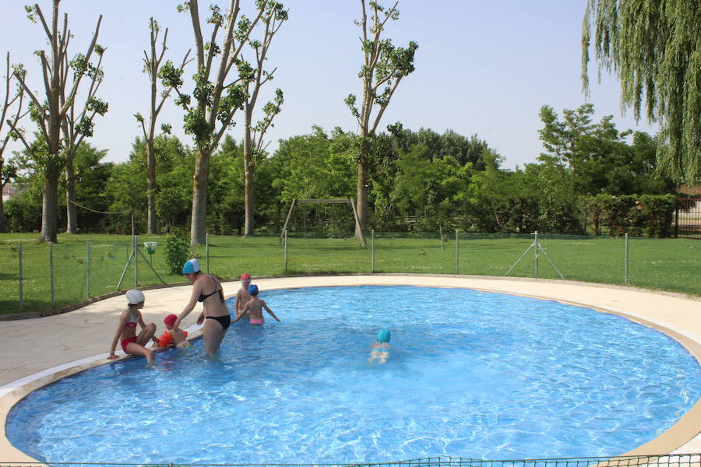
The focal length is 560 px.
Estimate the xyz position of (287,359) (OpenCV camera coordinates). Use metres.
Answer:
(-1.10, 2.19, 9.75)

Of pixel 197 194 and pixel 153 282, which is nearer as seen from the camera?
pixel 153 282

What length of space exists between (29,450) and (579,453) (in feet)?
19.3

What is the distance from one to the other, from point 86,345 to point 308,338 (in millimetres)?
4037

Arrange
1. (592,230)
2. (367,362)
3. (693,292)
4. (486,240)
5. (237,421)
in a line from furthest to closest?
(592,230) > (486,240) > (693,292) > (367,362) > (237,421)

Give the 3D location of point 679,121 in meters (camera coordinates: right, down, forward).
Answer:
(8.91, -3.03, 15.23)

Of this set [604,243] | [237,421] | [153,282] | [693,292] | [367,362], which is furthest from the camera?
[604,243]

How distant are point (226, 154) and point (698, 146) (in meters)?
44.9

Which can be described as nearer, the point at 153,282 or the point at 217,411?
the point at 217,411

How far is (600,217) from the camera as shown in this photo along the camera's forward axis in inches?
1460

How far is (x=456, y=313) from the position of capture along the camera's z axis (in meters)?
13.9

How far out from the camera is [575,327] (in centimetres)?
1198

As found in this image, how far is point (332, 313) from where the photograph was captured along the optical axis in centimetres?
1400

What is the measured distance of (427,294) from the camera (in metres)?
16.3

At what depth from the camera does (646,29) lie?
604 inches

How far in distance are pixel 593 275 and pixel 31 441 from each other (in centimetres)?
1696

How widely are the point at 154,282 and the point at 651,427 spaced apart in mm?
14223

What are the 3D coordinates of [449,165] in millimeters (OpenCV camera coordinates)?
(9118, -6307, 52031)

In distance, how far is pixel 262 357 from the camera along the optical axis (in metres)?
9.88

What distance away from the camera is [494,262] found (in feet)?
74.9

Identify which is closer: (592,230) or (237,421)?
(237,421)

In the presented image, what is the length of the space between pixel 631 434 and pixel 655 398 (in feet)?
4.72

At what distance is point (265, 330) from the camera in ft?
38.8
